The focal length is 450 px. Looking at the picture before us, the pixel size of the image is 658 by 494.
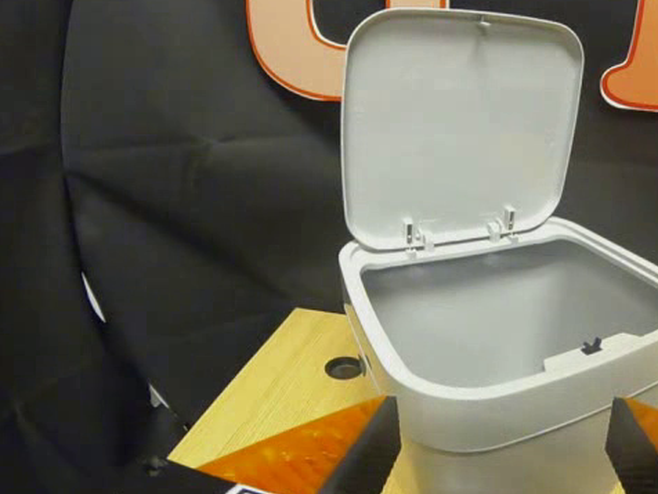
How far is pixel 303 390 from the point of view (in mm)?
590

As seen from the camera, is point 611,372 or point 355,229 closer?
point 611,372

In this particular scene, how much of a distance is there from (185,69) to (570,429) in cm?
63.3

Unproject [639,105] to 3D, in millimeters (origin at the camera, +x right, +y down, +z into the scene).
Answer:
(324, -174, 366)

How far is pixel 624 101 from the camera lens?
0.372m

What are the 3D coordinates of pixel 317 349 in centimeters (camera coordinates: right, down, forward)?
(-2.6, 17.7, 67.5)

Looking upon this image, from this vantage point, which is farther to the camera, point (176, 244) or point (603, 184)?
point (176, 244)

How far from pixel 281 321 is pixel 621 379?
582 mm

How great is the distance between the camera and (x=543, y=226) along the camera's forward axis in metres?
0.380

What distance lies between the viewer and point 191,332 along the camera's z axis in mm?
790

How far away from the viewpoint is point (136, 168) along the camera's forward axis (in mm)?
659

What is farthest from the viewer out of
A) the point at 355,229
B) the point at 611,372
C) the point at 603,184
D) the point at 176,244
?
the point at 176,244

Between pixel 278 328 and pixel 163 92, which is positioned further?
pixel 278 328

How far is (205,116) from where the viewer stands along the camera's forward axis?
1.927 feet

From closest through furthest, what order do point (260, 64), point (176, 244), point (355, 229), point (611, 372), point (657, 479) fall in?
point (657, 479)
point (611, 372)
point (355, 229)
point (260, 64)
point (176, 244)

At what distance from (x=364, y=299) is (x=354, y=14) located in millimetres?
374

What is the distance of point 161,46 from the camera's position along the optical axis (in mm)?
561

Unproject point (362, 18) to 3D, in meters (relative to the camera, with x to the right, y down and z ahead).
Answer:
(0.019, -0.292, 0.450)

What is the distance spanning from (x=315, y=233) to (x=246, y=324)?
0.807ft

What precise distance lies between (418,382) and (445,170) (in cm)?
20.8

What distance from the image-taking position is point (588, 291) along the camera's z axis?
34.9cm

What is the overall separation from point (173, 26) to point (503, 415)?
2.117 ft

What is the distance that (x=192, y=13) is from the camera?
1.724 feet
